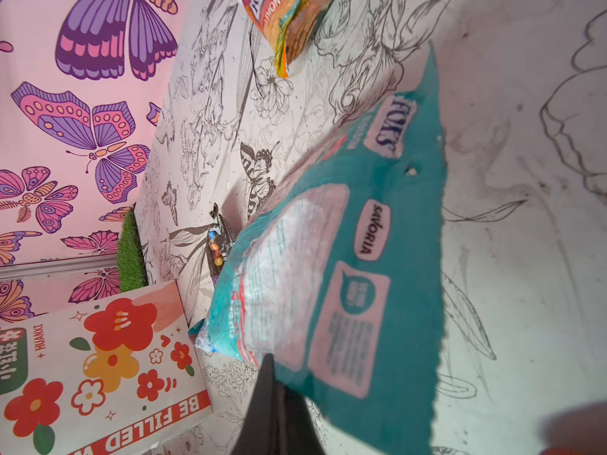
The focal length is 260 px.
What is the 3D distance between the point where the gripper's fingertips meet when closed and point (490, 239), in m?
0.114

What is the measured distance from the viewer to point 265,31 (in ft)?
0.580

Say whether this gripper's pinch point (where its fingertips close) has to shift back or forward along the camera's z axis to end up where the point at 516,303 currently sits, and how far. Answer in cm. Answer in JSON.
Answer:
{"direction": "forward", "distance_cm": 3.3}

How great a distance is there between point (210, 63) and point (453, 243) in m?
0.330

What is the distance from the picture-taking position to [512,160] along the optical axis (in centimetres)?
12.7

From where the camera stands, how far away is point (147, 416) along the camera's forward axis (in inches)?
12.11

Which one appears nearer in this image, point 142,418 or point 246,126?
point 246,126

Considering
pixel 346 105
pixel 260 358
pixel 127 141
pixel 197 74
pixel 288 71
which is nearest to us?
pixel 260 358

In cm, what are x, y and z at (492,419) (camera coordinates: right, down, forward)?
(9.1, 8.8, 13.8)

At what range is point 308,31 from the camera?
0.596ft

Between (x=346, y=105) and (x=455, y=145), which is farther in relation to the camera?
(x=346, y=105)

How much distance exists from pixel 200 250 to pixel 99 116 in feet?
1.124

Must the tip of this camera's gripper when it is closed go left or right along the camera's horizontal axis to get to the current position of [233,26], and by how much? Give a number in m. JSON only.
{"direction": "left", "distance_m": 0.068}

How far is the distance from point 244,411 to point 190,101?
39.7cm

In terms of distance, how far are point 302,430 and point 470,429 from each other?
12.8 cm

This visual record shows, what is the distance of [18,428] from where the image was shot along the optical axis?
22.4 cm

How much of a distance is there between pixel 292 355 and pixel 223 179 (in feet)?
0.853

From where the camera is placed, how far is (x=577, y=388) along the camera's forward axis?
0.388 feet

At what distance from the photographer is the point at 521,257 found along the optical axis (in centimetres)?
12.7

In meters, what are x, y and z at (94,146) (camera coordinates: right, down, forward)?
(-0.441, -0.159, 0.489)

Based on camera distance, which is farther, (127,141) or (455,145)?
(127,141)

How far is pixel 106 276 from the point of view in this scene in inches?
31.91

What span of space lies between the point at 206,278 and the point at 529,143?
13.63 inches

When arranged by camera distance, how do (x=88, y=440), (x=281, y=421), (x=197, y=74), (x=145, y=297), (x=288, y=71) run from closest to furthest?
1. (x=281, y=421)
2. (x=288, y=71)
3. (x=88, y=440)
4. (x=197, y=74)
5. (x=145, y=297)

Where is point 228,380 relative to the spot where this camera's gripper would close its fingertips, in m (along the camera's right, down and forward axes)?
(-0.088, 0.134, 0.228)

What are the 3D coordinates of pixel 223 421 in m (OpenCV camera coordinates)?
(-0.109, 0.243, 0.338)

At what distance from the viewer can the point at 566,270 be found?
4.64 inches
